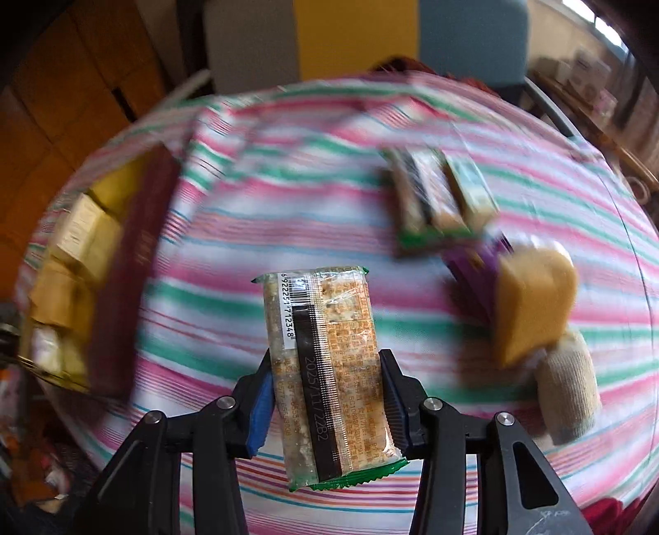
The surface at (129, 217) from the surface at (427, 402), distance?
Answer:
Roughly 242mm
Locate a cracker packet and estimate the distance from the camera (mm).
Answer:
(330, 371), 97mm
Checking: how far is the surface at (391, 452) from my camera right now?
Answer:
Roughly 88mm
